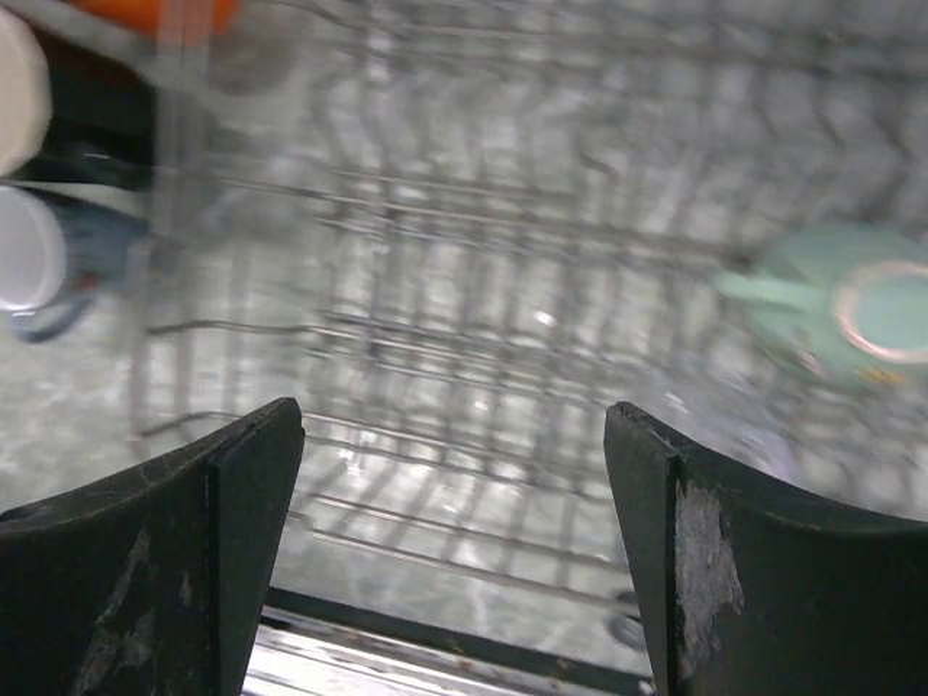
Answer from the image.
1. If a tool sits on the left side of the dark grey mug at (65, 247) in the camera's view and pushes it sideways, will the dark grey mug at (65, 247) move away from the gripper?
no
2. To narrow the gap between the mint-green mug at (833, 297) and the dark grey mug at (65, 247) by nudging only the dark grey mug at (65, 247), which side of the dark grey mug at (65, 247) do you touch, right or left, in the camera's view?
left
